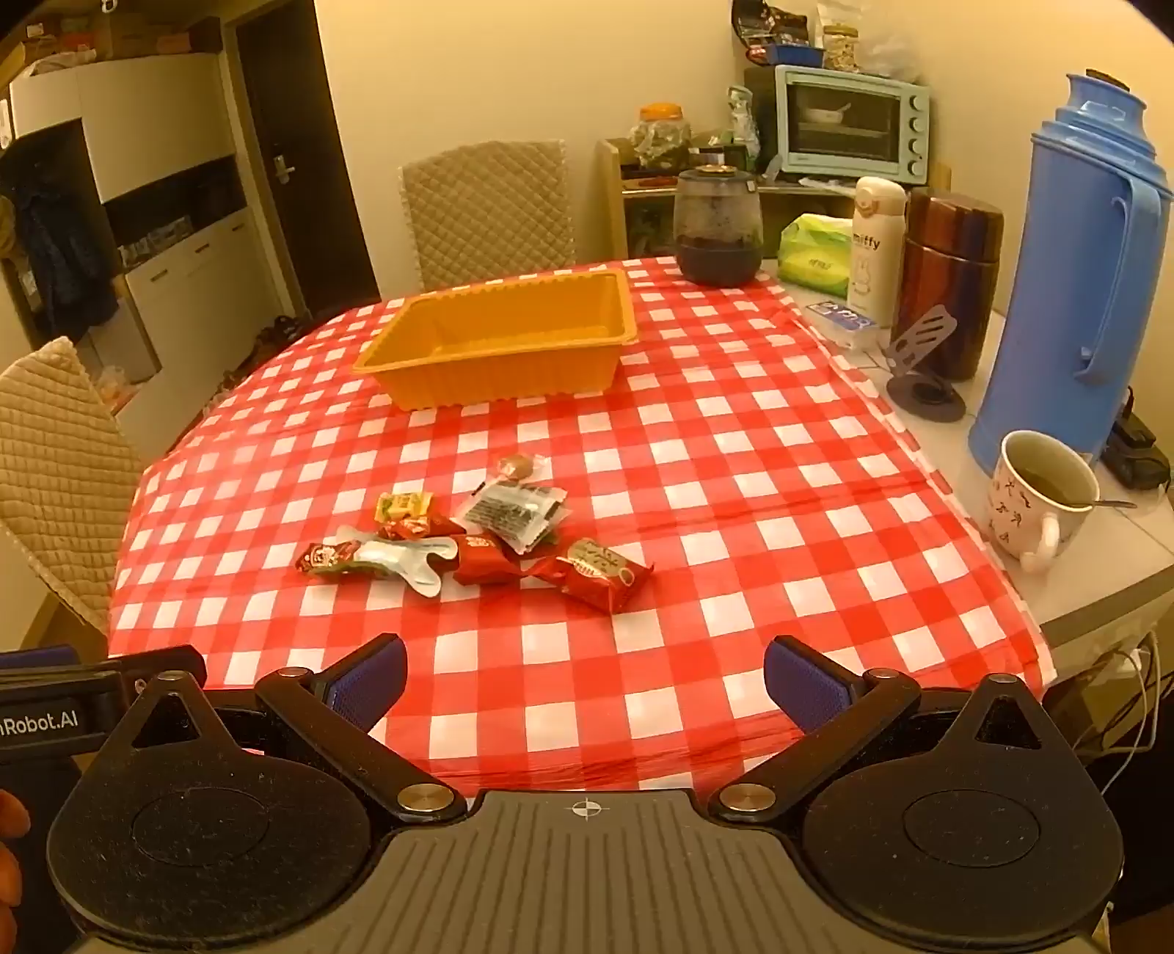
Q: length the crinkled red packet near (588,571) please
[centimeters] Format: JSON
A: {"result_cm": 5.3}
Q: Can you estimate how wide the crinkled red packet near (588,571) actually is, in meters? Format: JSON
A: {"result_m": 0.035}
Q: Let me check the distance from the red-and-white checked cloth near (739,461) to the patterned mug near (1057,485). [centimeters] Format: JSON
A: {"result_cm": 26.6}
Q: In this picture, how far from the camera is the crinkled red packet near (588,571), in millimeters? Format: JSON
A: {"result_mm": 321}
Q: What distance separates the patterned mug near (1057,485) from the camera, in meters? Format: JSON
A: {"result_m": 0.303}
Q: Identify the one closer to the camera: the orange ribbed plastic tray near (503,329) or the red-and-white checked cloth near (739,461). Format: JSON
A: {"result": "red-and-white checked cloth"}
